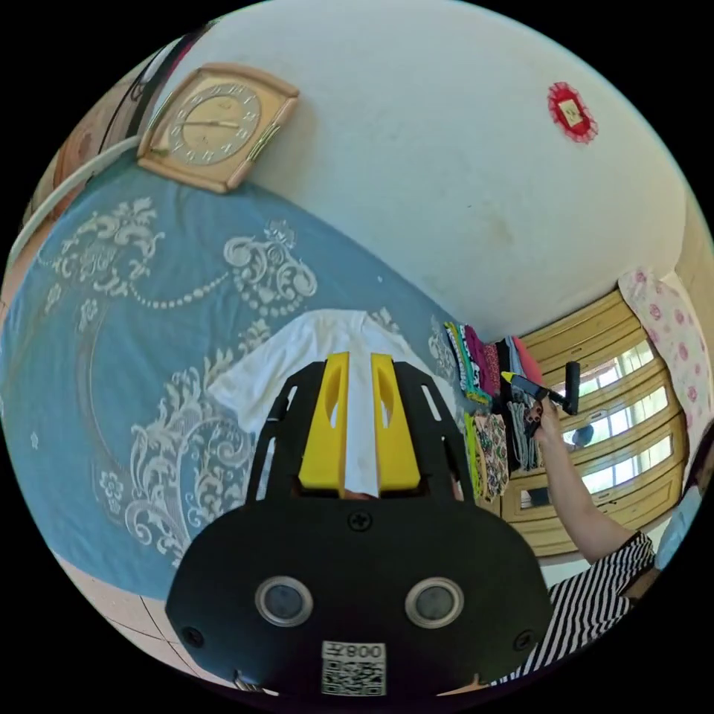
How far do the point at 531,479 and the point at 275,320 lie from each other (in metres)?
2.023

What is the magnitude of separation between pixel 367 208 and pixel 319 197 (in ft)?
0.593

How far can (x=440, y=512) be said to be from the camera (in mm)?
47

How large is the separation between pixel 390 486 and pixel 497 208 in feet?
3.433

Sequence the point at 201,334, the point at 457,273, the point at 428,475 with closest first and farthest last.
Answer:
1. the point at 428,475
2. the point at 201,334
3. the point at 457,273

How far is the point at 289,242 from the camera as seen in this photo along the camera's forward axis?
20.61 inches

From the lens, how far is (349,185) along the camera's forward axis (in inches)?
22.44

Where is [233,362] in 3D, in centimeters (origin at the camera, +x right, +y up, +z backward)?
(-22.2, 0.0, -32.6)

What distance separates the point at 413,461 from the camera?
2.64 inches

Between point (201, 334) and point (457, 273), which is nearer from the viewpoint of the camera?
point (201, 334)

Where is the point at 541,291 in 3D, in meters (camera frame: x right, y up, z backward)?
(1.223, 0.475, -1.037)

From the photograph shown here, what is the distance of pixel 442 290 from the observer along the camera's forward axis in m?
1.069

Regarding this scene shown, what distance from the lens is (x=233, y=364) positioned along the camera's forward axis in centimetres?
32.5

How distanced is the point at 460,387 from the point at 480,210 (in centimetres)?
81.7

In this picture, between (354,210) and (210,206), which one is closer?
(210,206)

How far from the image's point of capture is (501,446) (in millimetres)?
903

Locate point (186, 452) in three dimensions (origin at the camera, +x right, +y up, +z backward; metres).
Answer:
(-0.252, -0.130, -0.222)

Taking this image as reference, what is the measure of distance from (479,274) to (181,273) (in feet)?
4.040

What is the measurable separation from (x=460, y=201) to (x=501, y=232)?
0.281 m

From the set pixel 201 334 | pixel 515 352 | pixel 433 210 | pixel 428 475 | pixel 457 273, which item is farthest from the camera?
pixel 515 352

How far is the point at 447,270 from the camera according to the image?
3.087 ft

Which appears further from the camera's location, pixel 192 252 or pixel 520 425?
pixel 520 425

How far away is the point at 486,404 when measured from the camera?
1.135m
